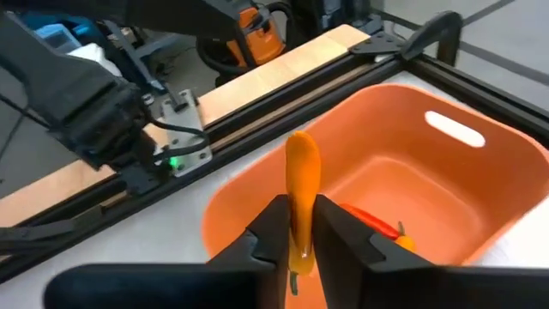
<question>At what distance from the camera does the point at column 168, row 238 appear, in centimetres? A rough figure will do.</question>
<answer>31 cm</answer>
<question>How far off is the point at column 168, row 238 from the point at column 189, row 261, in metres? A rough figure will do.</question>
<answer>0.04 m</answer>
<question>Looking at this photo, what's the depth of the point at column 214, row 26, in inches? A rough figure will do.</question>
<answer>4 in</answer>
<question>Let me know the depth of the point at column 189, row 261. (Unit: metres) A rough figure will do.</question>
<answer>0.28 m</answer>
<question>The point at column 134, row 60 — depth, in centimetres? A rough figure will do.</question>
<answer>212 cm</answer>
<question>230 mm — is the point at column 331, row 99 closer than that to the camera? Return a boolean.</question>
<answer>false</answer>
